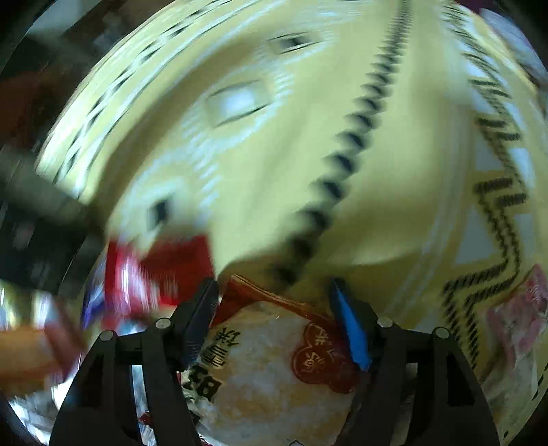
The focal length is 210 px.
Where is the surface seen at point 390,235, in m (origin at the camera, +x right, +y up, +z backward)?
(0.062, -0.004, -0.099)

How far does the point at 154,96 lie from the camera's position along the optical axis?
168mm

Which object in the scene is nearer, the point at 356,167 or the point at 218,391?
the point at 218,391

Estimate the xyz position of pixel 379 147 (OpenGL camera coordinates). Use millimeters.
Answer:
(64, 49, -109)

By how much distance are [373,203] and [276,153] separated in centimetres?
6.4

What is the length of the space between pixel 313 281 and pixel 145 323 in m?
0.11

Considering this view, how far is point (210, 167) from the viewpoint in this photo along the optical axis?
0.13 m

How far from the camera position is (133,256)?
120mm

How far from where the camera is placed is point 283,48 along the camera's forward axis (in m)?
0.14

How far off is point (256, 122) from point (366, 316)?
0.13 meters

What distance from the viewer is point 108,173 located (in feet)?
0.52

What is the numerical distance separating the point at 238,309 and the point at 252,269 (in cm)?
2.3

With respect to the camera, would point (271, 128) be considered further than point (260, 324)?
Yes

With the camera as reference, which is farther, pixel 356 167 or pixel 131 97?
pixel 131 97

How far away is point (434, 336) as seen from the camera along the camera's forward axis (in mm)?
57

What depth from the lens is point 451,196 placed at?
0.09 meters

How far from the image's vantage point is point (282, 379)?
0.252 ft

